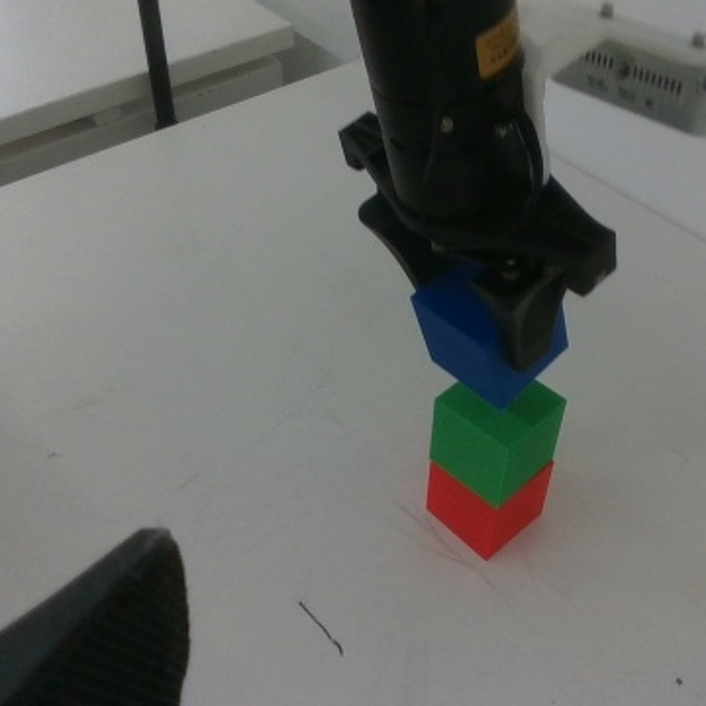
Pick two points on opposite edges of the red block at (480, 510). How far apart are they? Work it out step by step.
Real size ≈ 6.5 cm
Edges: (430, 510), (540, 510)
Size in the image = 540 - 430 = 110 px
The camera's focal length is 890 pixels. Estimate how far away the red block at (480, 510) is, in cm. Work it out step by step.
Depth = focal length * real size / size in the image = 890 * 6.5 / 110 = 52.6 cm
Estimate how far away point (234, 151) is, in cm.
78.9
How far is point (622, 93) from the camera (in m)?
0.346
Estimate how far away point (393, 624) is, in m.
0.483
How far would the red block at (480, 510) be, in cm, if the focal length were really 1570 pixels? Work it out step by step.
Depth = focal length * real size / size in the image = 1570 * 6.5 / 110 = 92.8 cm
